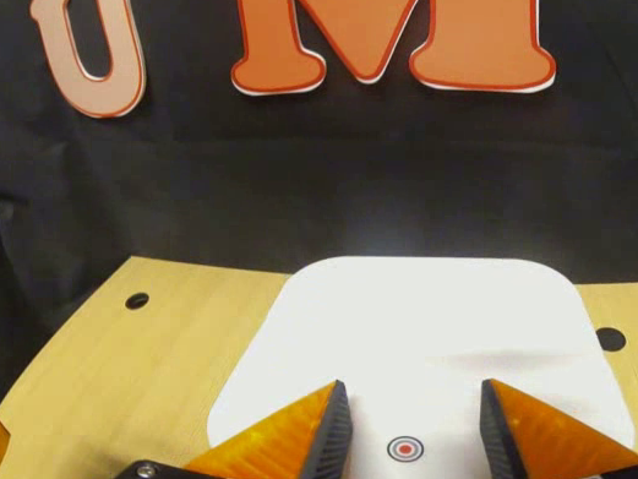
Query: Depth check: is the lid located at x=418, y=344 in front of the surface at x=200, y=473 from the camera's point of view? (Y/N)
Result: N
Query: Depth check: is the surface at x=382, y=67 in front of the surface at x=412, y=212 from the camera's point of view? (Y/N)
Result: Y
Query: Depth check: is the surface at x=390, y=422 in front of the surface at x=163, y=6 from the camera's point of view? (Y/N)
Result: Y
